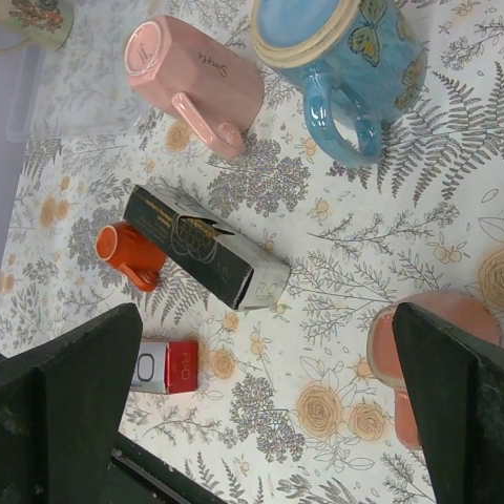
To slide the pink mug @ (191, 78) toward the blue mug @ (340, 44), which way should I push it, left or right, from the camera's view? Right.
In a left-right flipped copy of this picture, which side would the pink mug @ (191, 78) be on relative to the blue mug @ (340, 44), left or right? Right.
